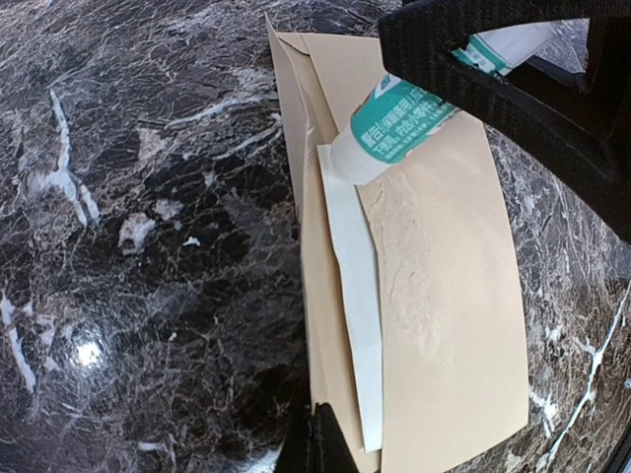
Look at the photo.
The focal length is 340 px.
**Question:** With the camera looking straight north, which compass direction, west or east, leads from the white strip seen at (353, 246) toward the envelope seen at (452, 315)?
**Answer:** east

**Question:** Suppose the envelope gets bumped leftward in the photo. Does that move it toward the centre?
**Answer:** yes

